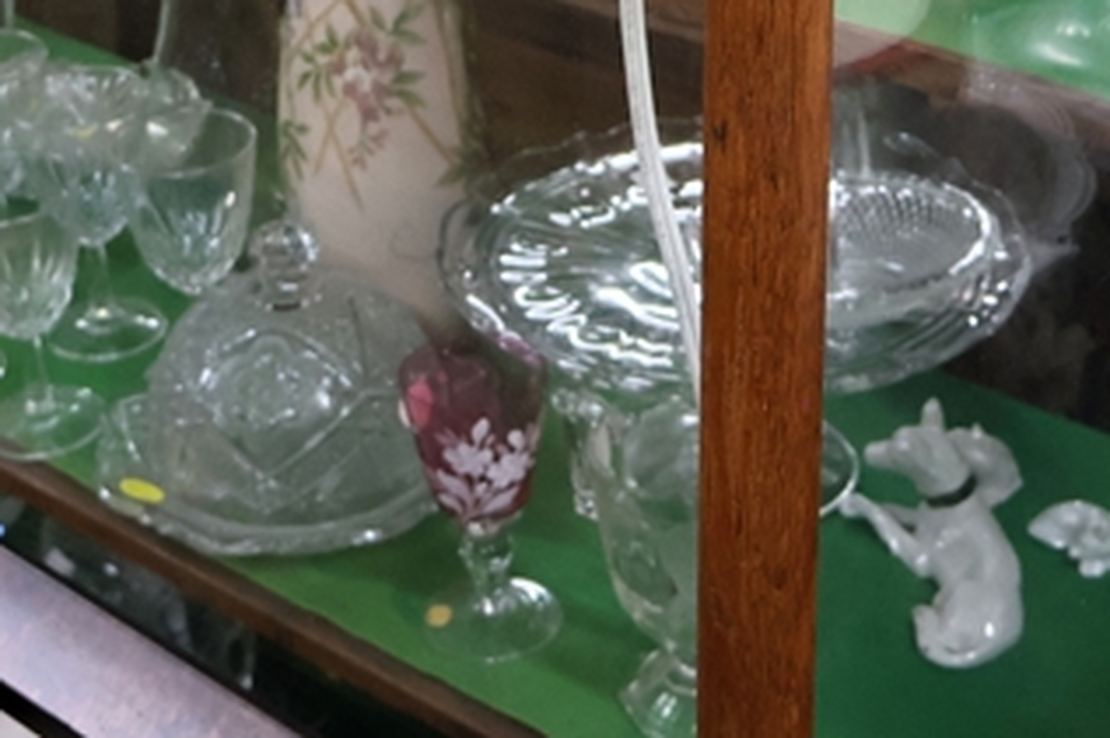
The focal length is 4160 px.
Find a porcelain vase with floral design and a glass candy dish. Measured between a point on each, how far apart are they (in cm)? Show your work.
Porcelain vase with floral design: at (376, 106), depth ≈ 223.5 cm
Glass candy dish: at (621, 278), depth ≈ 212.0 cm
Difference in the image plane ≈ 15.2 cm
Depth difference = 223.5 − 212.0 = 11.5 cm
Distance = √(difference in the image plane² + depth difference²) = √(15.2² + 11.5²) = 19.1 cm
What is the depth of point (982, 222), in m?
2.043
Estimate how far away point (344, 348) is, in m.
2.354
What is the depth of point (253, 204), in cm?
237.7
